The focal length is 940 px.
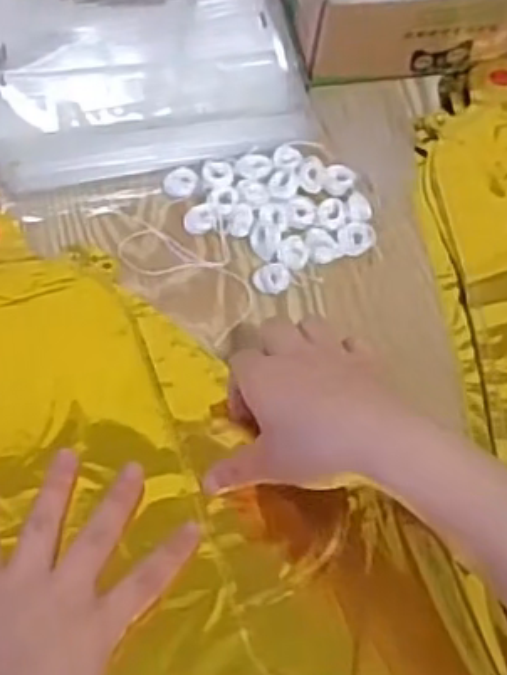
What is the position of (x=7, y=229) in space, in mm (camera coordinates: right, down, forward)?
(-148, -65, 550)

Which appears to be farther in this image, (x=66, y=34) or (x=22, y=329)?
(x=66, y=34)

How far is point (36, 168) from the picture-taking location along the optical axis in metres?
0.569

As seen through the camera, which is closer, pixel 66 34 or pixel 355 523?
pixel 355 523

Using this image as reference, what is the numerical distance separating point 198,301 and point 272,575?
162 millimetres

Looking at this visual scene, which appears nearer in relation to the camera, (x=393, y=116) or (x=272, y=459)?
(x=272, y=459)

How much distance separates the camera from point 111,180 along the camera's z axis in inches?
22.92

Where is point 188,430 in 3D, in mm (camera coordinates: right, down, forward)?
(-35, 49, 502)

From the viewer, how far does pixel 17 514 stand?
0.473m

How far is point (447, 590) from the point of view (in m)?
0.476

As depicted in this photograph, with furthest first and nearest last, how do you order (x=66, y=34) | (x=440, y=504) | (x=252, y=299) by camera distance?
(x=66, y=34), (x=252, y=299), (x=440, y=504)

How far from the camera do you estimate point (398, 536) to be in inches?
19.29

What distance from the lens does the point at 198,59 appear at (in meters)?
0.629

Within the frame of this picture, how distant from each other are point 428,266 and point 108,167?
8.12 inches

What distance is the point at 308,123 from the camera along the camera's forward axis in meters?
0.622

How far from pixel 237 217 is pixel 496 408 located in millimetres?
183

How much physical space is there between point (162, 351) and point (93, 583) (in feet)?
0.450

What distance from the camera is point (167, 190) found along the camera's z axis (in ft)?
1.907

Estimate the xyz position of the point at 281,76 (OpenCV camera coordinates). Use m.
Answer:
(0.018, -0.177, 0.634)

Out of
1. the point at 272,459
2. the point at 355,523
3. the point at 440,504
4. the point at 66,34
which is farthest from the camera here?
the point at 66,34

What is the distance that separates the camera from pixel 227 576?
469mm

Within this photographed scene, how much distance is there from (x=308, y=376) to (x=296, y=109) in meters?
0.246

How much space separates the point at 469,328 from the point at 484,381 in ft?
0.111
